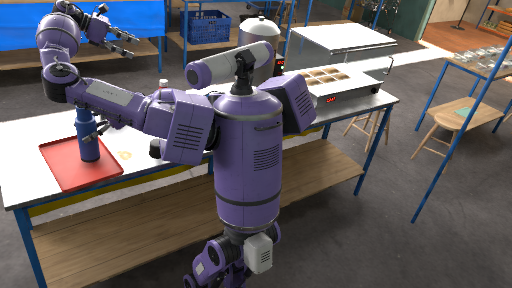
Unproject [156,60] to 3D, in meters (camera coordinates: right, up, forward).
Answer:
(-1.268, 1.065, 4.652)

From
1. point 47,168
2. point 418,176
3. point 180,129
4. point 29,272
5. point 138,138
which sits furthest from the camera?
point 418,176

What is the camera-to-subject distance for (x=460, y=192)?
3.239 meters

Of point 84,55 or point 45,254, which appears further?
point 84,55

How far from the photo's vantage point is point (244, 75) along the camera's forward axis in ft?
3.557

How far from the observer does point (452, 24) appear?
28.245 feet

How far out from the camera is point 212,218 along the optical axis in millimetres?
2238

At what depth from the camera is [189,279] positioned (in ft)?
5.178

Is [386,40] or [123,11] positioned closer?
[386,40]

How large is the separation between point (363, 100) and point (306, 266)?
114.8 cm

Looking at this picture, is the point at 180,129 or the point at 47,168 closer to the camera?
the point at 180,129

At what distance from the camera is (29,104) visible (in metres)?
3.444

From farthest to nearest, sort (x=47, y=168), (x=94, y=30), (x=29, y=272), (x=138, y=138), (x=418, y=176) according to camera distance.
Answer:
(x=418, y=176), (x=29, y=272), (x=138, y=138), (x=47, y=168), (x=94, y=30)

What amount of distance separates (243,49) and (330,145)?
2.119 metres

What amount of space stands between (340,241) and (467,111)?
251.3cm

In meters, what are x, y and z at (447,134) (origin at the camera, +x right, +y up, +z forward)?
(2.149, 0.107, 4.095)

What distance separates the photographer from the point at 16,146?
156.4 centimetres

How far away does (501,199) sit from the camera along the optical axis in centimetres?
323.8

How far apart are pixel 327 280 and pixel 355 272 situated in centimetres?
21.4

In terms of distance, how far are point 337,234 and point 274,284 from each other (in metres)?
0.657

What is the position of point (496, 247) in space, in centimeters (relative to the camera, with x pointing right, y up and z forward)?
(180.4, -77.7, 273.8)

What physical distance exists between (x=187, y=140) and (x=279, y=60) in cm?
118.9

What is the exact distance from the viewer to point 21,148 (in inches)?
61.33
